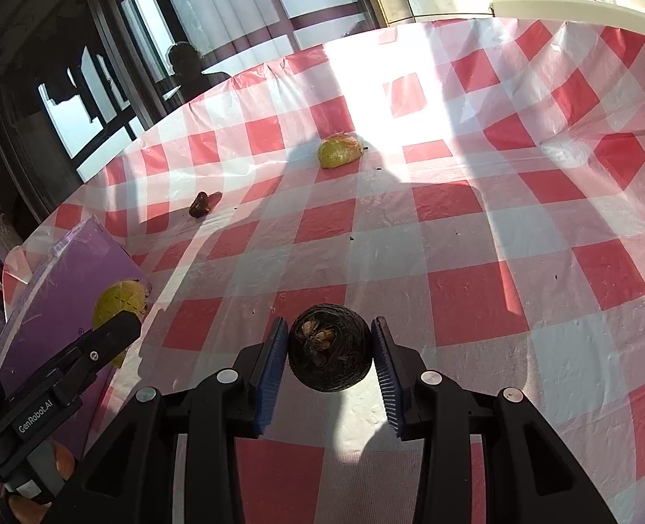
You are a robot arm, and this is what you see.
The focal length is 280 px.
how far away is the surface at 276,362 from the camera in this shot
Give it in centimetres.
9.5 centimetres.
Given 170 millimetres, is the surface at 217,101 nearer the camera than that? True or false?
False.
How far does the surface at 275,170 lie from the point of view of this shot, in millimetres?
407 millimetres.
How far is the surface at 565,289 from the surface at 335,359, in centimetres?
14.9 centimetres.
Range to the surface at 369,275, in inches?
7.7 inches.
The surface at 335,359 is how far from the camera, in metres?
0.106 metres.
